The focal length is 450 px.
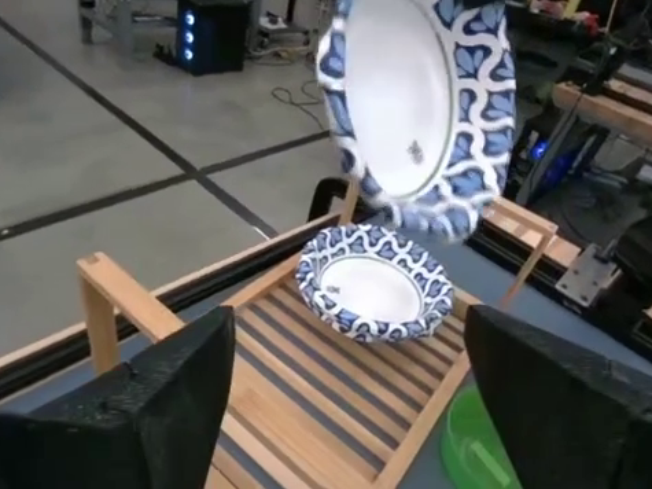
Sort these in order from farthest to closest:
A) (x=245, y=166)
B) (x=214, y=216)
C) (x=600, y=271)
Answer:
(x=245, y=166) > (x=214, y=216) > (x=600, y=271)

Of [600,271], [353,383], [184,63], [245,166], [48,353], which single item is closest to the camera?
[48,353]

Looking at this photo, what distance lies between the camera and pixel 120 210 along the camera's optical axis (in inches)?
84.34

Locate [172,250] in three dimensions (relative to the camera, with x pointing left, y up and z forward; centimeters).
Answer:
(70.4, -2.8, 201.0)

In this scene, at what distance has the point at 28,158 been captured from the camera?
90.61 inches

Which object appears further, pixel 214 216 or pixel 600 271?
pixel 214 216

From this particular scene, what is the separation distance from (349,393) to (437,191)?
25.8cm

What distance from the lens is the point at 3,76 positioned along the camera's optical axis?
2993 mm

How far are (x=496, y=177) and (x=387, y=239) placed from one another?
0.303 metres

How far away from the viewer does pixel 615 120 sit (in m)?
1.914

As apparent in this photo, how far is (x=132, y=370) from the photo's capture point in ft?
0.229

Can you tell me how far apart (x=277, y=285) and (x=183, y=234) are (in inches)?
66.33

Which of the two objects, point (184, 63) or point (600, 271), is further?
point (184, 63)

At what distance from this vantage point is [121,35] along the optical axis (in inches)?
141.64

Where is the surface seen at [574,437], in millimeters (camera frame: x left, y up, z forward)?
(-39, -30, 70)

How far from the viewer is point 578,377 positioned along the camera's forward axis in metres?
0.069

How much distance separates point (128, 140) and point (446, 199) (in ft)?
9.136

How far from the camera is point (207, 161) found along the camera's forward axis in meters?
2.738

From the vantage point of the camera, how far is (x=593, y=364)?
0.243 feet

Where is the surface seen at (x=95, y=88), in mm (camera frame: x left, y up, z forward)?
(1691, 1141, 3192)

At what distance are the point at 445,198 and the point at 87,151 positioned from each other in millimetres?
2675

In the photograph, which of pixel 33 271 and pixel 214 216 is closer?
pixel 33 271

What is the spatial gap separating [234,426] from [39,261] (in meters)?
1.730
